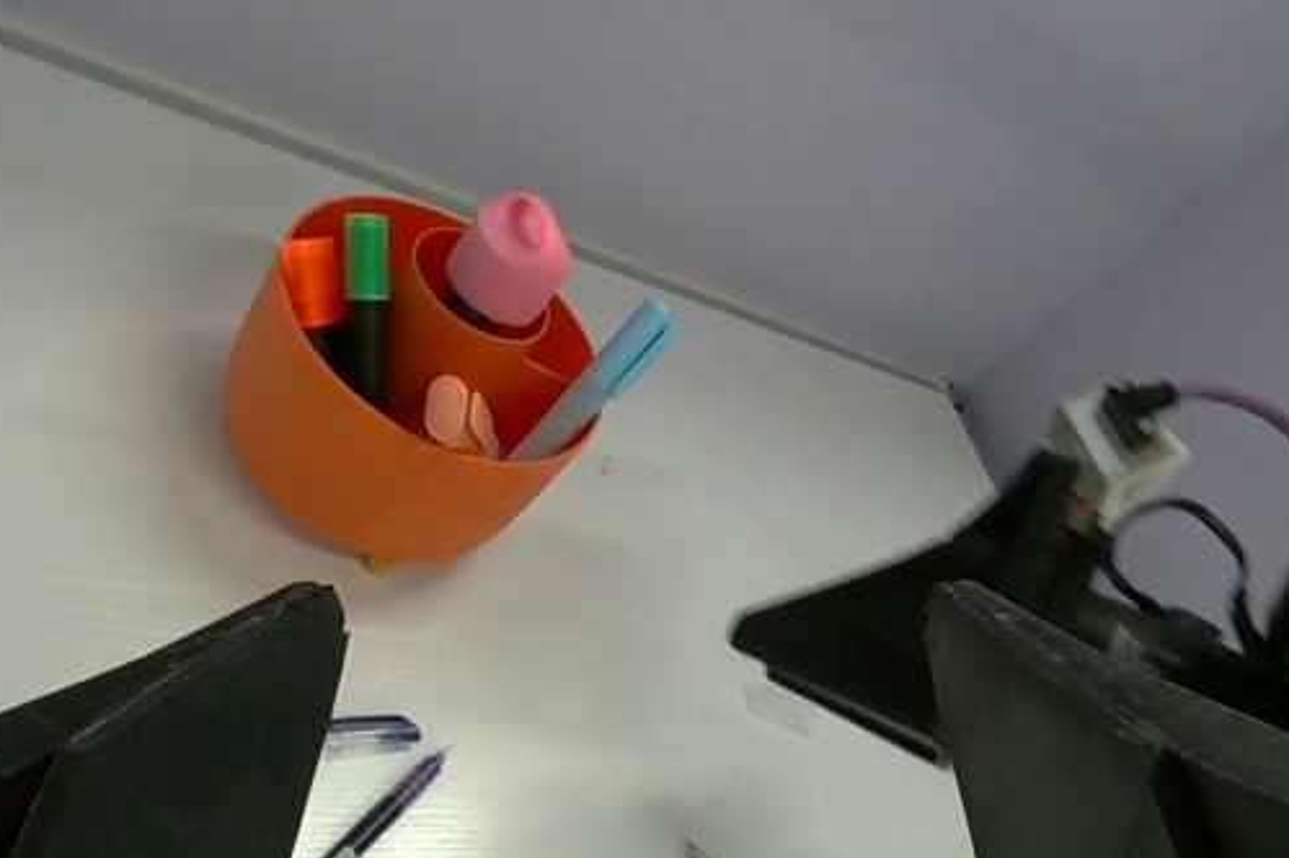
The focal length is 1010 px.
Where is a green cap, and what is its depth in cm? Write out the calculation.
Location: (368, 228)
Edges: (368, 213), (368, 298)
Size in pixels = 298 - 213 = 85 px
Physical size ≈ 3.2 cm
Distance = focal length * physical size / size in pixels = 1010 * 3.2 / 85 = 38.0 cm
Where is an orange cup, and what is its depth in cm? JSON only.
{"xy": [357, 476], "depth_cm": 39.5}
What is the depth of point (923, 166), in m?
0.769
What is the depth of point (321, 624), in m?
0.144
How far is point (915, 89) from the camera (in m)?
0.708
